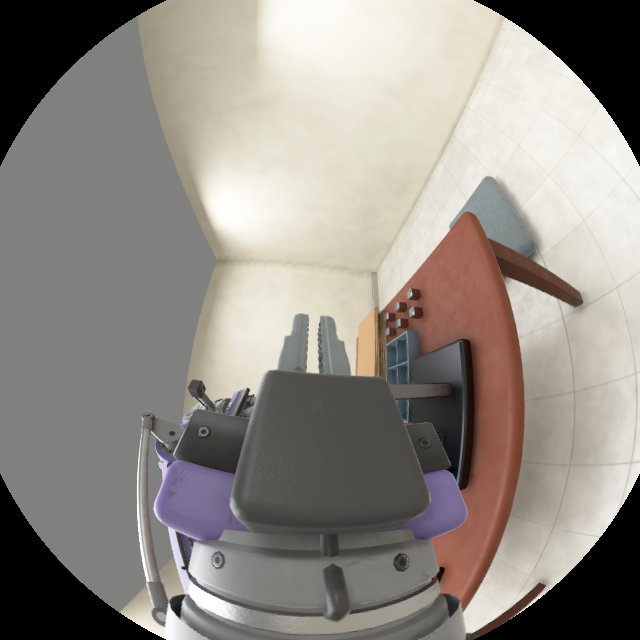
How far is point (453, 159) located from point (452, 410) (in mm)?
1877

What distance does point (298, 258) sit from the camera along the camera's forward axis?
3016 millimetres

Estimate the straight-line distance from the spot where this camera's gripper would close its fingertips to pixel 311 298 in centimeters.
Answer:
283.0

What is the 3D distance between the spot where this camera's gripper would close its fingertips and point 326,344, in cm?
4.5

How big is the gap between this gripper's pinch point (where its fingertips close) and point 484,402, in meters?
0.295

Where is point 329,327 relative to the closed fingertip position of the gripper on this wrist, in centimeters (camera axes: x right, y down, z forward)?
(1.2, 0.2, -2.2)

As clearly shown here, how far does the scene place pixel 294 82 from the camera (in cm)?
84.1

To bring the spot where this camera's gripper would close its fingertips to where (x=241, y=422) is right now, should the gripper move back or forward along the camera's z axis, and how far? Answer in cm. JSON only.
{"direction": "back", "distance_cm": 11.2}

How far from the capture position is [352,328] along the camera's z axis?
288.1 cm

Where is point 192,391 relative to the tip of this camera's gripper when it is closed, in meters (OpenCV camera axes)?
(-0.204, 0.114, 0.125)

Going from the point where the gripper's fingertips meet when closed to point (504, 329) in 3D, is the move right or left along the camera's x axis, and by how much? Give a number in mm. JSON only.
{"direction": "right", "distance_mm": 271}

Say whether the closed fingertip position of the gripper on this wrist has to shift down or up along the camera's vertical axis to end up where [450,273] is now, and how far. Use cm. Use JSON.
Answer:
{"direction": "up", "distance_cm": 9.8}

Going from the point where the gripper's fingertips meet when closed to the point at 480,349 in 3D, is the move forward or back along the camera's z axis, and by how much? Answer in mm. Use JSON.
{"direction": "forward", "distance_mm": 105}

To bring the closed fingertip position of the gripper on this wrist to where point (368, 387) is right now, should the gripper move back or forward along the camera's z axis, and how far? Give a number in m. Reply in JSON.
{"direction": "back", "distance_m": 0.122}

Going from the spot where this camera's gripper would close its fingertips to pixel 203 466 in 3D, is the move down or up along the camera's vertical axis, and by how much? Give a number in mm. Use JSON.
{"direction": "down", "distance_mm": 35}

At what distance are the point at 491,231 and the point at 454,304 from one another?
0.914 metres

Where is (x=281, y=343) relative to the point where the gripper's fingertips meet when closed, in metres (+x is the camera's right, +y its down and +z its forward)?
(-0.491, 0.299, 2.547)

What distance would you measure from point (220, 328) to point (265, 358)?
76.4 cm

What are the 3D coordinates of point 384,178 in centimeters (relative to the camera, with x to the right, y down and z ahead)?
(61.3, -134.5, 166.2)

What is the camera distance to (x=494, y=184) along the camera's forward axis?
730 millimetres
